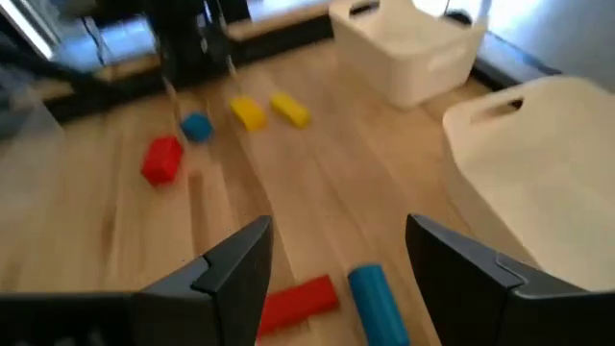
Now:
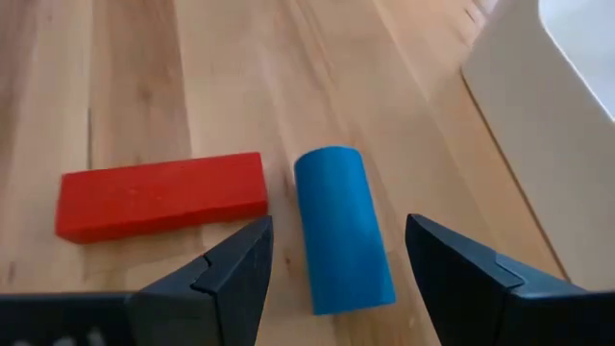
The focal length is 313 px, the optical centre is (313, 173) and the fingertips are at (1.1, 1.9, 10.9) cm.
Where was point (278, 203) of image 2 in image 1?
[343, 299]
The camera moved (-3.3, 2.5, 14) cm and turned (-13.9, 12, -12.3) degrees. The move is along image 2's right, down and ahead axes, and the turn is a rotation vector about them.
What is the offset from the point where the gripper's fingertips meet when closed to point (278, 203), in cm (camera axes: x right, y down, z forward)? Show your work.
In image 1: (343, 299)
Lens distortion: small
Corrected for the turn = (343, 299) rotated by (13.9, -12, 12.3) degrees = (259, 215)
Disparity in x = 259 - 278 = -19 px
Pixels from centre = 259 - 313 = -54 px
Depth = (focal length × move right - pixels from centre × move ahead) / disparity = (313 × (-3.3) - (-54) × 14) / (-19) = (-1032.9 - (-756)) / (-19) = -276.9 / (-19) = 14.6 cm
Right of the camera = (x - centre x) × depth / focal length = (278 - 313) × 14.6 / 313 = -1.6 cm
Down from the camera = (y - centre y) × depth / focal length = (203 - 173) × 14.6 / 313 = 1.4 cm
From the fingertips = (right, down, depth) - fingertips = (-1.6, 1.4, 14.6) - (1.1, 1.9, 10.9) = (-2.7, -0.5, 3.7) cm
Would closing now pinch that exact spot? no
